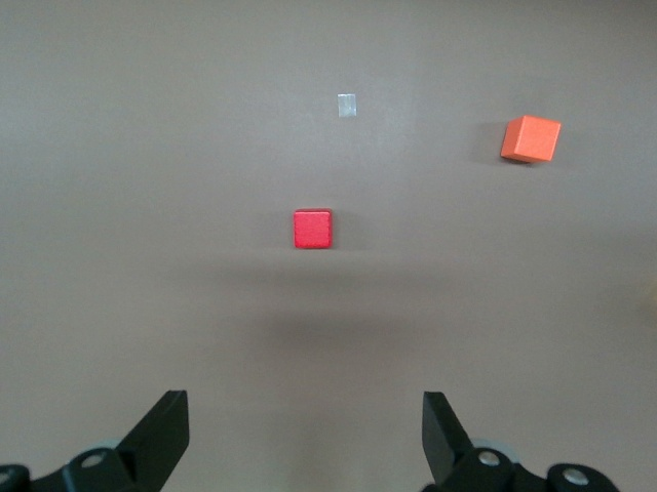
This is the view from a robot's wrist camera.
Operator: To pick up the red block at pixel (313, 229), how wide is it across, in centimeters? Number only.
Robot: 5.3
Operator: What's the 3D distance the red block at pixel (313, 229) to the orange cube at pixel (531, 138), in centimeters? Number only.
Robot: 30.1
Operator: Along the viewing direction, how far away is the red block at pixel (313, 229), in centimeters? Number only.
Robot: 52.5
Operator: Depth of the orange cube at pixel (531, 138) from the viewer, in centimeters? Number only.
Robot: 50.4
Operator: Could you tell me the width of the orange cube at pixel (531, 138), in centimeters? Number only.
Robot: 6.5
